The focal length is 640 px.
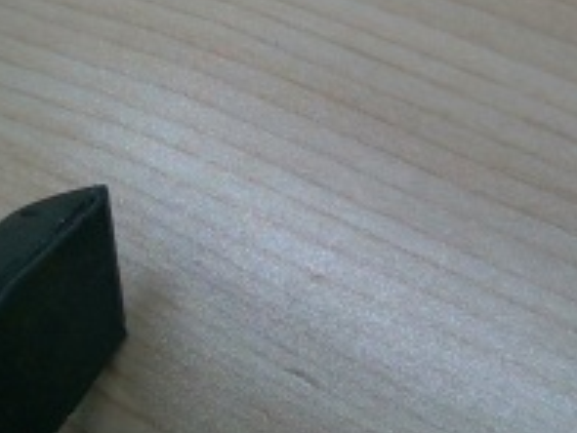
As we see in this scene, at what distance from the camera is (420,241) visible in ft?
0.331

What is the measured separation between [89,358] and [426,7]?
0.278ft

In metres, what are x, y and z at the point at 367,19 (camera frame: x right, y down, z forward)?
(0.015, -0.038, 0.119)

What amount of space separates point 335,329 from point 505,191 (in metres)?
0.036

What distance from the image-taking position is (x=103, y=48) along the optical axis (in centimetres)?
12.3

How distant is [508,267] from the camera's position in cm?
9.7

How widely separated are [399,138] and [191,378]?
5.1cm

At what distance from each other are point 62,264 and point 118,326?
0.081 feet

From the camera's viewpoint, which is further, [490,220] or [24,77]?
[24,77]

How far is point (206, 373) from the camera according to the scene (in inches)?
3.84

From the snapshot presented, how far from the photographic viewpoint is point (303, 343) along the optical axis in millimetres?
97

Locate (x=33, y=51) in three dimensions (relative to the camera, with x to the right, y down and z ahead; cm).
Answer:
(-4.8, -3.2, 12.5)

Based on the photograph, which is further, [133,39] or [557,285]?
[133,39]

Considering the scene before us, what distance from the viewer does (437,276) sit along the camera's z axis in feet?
0.322

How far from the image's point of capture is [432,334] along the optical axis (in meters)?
0.095

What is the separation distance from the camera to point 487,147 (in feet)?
0.346

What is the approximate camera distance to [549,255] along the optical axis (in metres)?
0.097

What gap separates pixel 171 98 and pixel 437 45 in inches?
1.96

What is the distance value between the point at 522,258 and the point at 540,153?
19mm

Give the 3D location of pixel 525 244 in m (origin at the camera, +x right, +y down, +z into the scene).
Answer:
(0.038, 0.004, 0.098)
